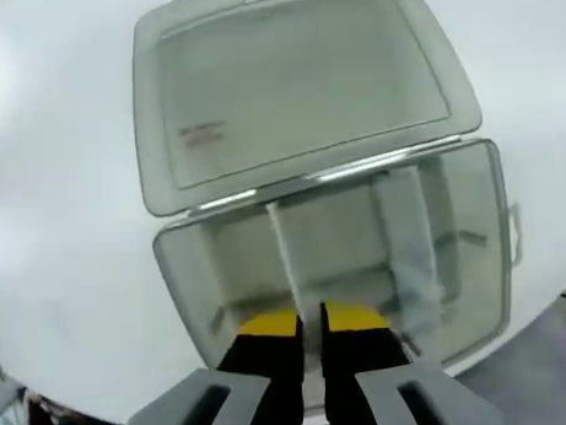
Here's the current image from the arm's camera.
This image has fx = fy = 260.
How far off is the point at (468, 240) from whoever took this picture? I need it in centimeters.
13.8

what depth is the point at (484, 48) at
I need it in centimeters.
12.3

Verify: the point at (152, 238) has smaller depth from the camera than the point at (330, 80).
no

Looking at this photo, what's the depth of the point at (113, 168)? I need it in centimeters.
14.2

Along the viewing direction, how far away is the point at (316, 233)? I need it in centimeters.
14.4

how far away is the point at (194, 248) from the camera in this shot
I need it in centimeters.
14.5

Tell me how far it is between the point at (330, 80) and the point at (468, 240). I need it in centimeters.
13.1

